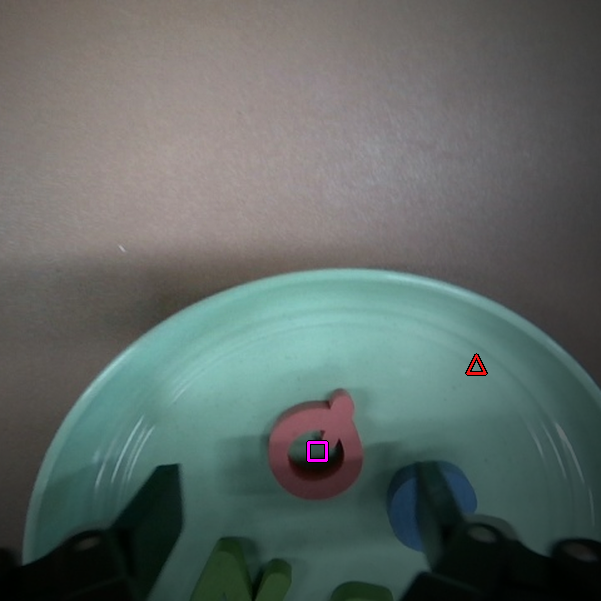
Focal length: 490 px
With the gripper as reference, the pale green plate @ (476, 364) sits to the right.
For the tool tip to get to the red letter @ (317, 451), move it 7 mm right, 7 mm up and 7 mm forward.
